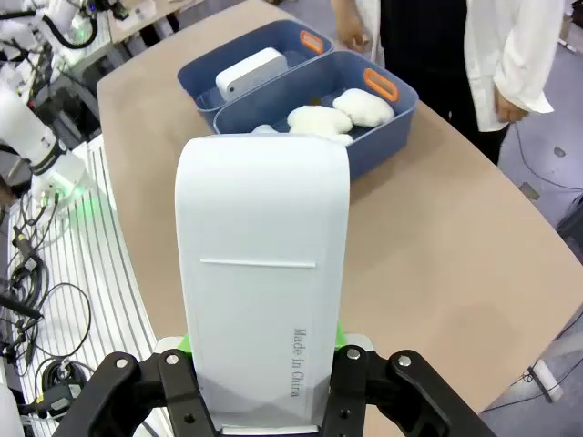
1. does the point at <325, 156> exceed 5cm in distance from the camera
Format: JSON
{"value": true}
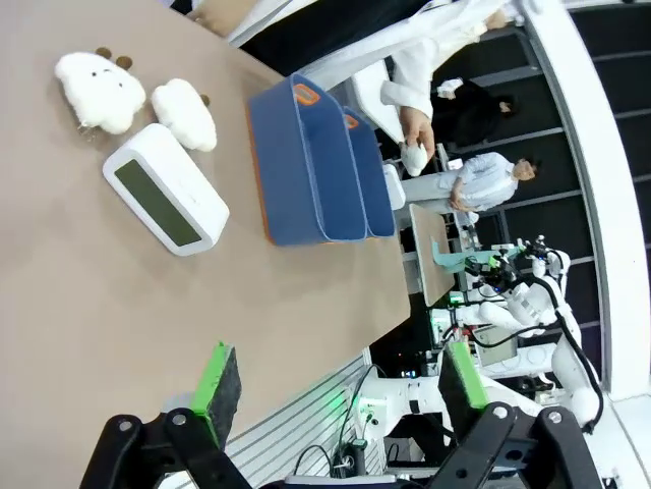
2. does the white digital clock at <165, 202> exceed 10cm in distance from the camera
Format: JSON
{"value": true}
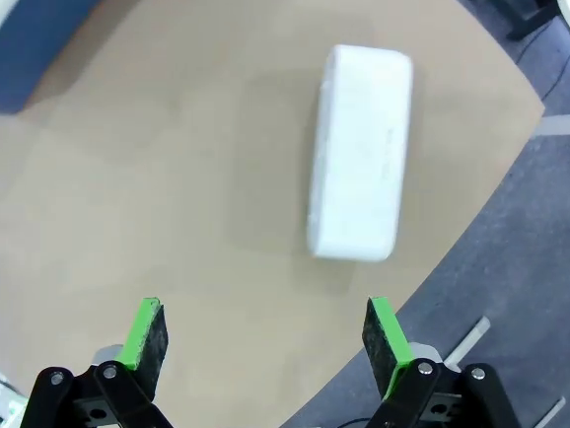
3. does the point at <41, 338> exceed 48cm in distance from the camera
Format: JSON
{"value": false}
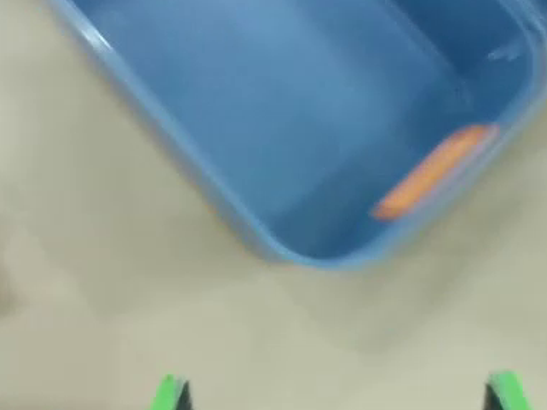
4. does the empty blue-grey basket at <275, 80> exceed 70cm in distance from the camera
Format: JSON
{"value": false}
